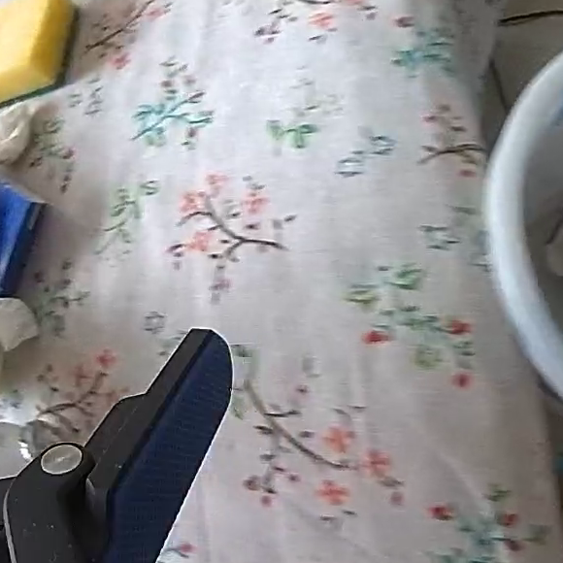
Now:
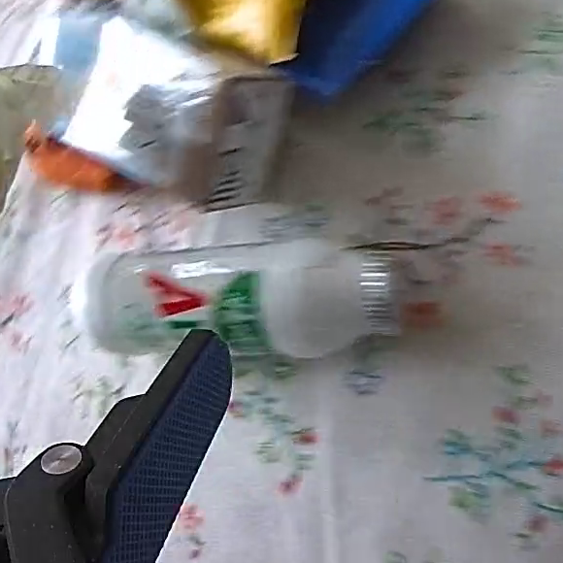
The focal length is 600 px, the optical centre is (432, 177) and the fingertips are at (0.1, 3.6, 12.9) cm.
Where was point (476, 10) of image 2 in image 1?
[72, 206]
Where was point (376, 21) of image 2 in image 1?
[0, 252]
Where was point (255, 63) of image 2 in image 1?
out of view
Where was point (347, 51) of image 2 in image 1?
out of view
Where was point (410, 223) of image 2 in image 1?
[62, 389]
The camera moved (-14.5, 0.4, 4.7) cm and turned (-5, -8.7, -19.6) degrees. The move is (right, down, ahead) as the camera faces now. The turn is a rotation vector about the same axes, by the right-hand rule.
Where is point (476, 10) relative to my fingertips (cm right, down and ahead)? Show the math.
Same point in image 1: (72, 206)
Lens distortion: too large to triangulate
Estimated depth ≈ 23.4 cm
Right of the camera ≈ 1.8 cm
Down from the camera ≈ -6.7 cm
Offset = (right, down, depth) − fingertips = (1.8, -6.7, 23.4) − (0.1, 3.6, 12.9) = (1.7, -10.3, 10.5) cm
Is that point where the fingertips would close? no
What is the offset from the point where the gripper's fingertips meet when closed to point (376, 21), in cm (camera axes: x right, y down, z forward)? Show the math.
Same point in image 1: (0, 252)
Lens distortion: too large to triangulate
Estimated depth ≈ 21.2 cm
Right of the camera ≈ -2.0 cm
Down from the camera ≈ -5.7 cm
Offset = (right, down, depth) − fingertips = (-2.0, -5.7, 21.2) − (0.1, 3.6, 12.9) = (-2.1, -9.3, 8.3) cm
Is that point where the fingertips would close? no
